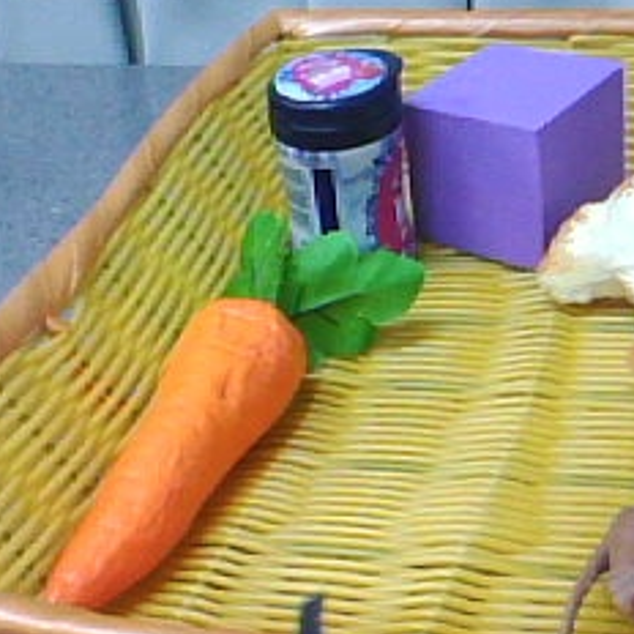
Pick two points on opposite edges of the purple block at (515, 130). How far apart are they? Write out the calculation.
Actual size ≈ 8.8 cm
Edge pixels: (515, 45), (515, 263)
Apparent size = 263 - 45 = 218 px
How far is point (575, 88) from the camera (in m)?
0.495
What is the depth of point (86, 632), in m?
0.273
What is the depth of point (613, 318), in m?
0.481
